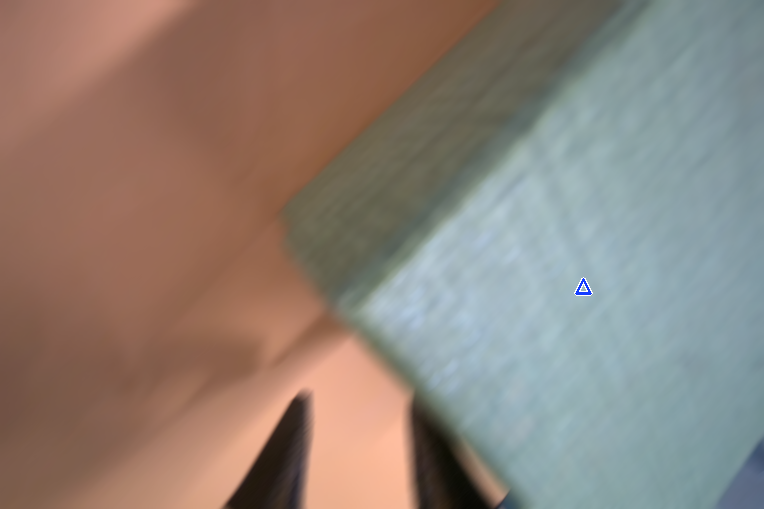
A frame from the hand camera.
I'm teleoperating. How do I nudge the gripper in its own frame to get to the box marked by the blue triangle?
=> right: 39mm, up: 58mm, back: 18mm
